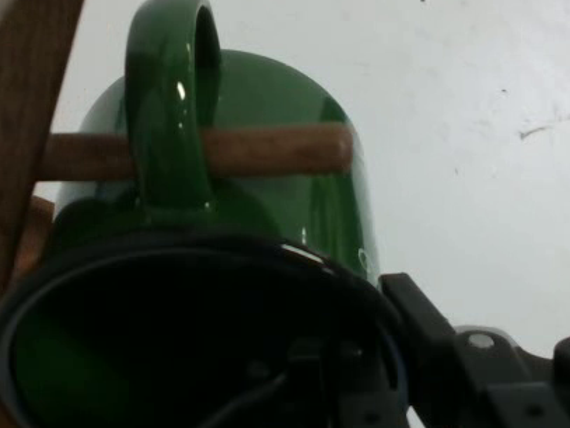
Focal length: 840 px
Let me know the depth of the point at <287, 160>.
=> I'd estimate 16.3 cm.
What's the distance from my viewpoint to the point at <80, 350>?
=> The point at <80, 350> sits about 19.6 cm away.
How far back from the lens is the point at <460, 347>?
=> About 15.0 cm.
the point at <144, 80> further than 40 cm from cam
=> No
